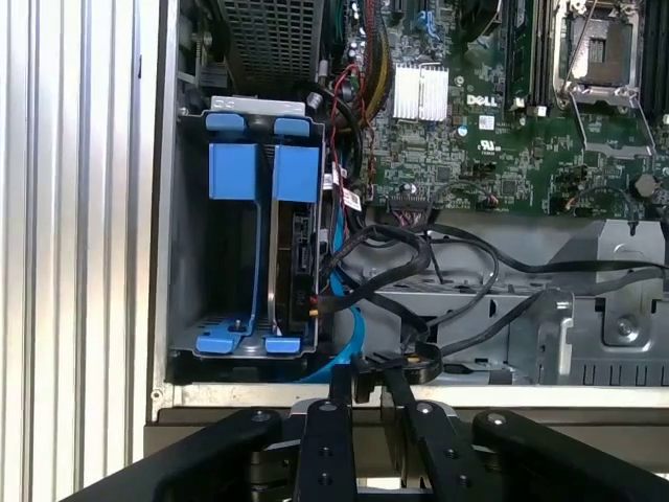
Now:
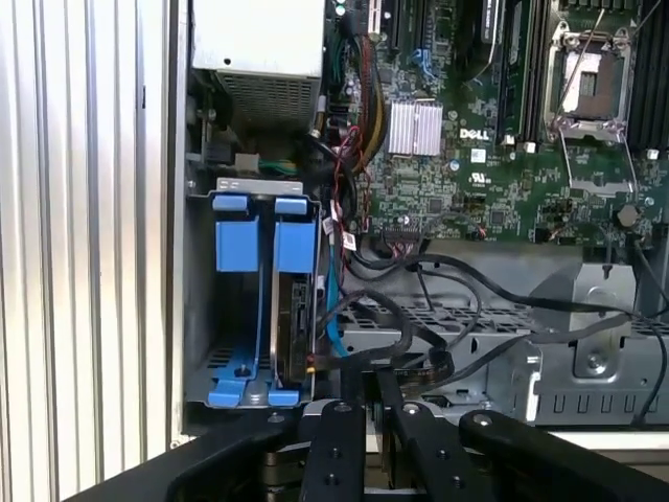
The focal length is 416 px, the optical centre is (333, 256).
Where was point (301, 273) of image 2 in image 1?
[303, 203]
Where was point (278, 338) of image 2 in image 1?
[277, 280]
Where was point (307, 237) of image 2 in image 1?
[310, 163]
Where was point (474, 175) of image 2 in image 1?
[482, 142]
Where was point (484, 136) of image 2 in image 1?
[492, 103]
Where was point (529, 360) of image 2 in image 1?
[559, 305]
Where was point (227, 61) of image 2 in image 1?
out of view
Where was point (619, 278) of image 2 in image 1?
[646, 236]
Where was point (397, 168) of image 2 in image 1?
[403, 135]
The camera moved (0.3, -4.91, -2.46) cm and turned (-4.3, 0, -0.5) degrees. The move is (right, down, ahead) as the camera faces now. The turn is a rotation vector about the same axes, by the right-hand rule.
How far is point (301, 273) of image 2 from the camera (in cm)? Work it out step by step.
Match in image 1: (303, 203)
Lens distortion: small
Corrected for the turn = (303, 203) rotated by (4.3, 0, 0.5) degrees = (303, 171)
Disparity in y = 171 - 273 = -102 px
Pixels from centre = 171 - 256 = -85 px
Depth = (focal length * move down - pixels from centre * move ahead) / disparity = (416 * (-4.91) - (-85) * (-2.46)) / (-102) = (-2042.56 - 209.1) / (-102) = -2251.66 / (-102) = 22.1 cm
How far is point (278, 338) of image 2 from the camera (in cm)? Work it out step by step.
Match in image 1: (277, 280)
Lens distortion: small
Corrected for the turn = (277, 280) rotated by (4.3, 0, 0.5) degrees = (277, 248)
Disparity in y = 248 - 338 = -90 px
Pixels from centre = 248 - 256 = -8 px
Depth = (focal length * move down - pixels from centre * move ahead) / disparity = (416 * (-4.91) - (-8) * (-2.46)) / (-90) = (-2042.56 - 19.68) / (-90) = -2062.24 / (-90) = 22.9 cm
